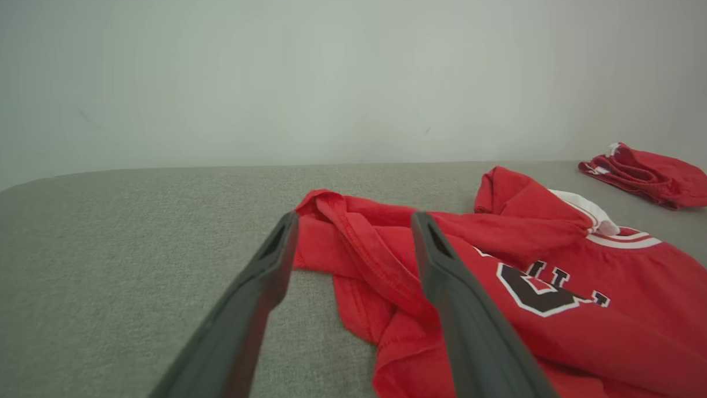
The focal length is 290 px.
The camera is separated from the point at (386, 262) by one hundred seventy-one millimetres.
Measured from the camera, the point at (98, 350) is one hundred forty-five millimetres away.
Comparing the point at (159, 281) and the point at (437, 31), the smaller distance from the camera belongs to the point at (159, 281).
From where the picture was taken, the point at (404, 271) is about one hundred sixty-seven millimetres away.
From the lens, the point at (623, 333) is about one hundred fifty millimetres away.
